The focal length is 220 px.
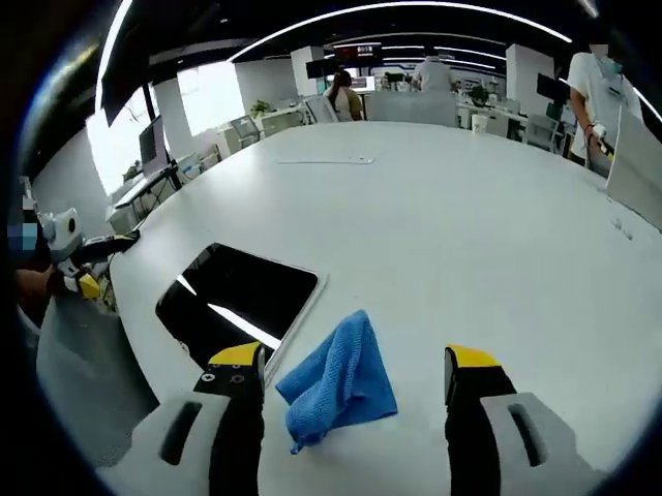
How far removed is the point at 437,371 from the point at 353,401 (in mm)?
71

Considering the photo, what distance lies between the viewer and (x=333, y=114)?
1751 millimetres

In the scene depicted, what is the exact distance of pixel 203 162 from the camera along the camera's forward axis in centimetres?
359.2

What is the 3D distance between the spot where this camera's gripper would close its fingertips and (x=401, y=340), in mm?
64

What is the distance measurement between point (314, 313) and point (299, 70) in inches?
246.33

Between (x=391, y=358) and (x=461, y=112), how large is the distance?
9.177ft

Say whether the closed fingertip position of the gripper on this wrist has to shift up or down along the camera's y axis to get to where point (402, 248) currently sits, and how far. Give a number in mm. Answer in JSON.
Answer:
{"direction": "up", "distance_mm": 59}

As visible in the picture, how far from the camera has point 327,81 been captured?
9.380 feet

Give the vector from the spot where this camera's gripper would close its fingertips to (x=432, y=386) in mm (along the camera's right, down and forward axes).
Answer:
(59, 51, 8)

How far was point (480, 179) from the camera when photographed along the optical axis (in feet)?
1.247

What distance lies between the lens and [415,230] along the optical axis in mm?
281

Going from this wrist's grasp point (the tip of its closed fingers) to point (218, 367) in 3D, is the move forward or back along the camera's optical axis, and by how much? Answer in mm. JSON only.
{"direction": "back", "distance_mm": 50}

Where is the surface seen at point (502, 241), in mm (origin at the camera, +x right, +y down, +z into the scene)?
(219, -14, 242)

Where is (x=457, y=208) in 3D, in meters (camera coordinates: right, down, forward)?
(0.184, -0.070, 0.309)

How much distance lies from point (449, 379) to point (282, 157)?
719mm

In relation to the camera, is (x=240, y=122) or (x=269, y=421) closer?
(x=269, y=421)

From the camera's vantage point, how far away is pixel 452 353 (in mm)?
90

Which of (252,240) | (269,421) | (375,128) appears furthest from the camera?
(375,128)

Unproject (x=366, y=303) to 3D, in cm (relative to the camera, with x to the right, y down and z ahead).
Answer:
(2.3, 5.0, 20.7)

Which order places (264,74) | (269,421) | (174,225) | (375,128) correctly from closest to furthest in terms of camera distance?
(269,421), (174,225), (375,128), (264,74)

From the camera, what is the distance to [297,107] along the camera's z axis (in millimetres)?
3006

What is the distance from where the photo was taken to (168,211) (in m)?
0.522

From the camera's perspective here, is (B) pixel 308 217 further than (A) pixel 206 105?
No

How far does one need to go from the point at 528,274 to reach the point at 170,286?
0.501 m

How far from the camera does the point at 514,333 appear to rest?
14.9 cm

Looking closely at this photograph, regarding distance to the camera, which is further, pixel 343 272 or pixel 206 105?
pixel 206 105

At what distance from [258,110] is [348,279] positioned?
420.1 centimetres
